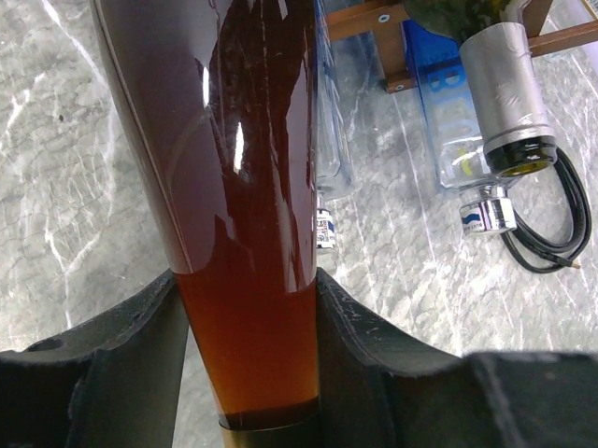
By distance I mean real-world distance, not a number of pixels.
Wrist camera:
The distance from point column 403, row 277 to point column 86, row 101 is 271 millimeters.
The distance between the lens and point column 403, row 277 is 342 millimeters.
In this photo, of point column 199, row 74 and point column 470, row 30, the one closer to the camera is point column 199, row 74.
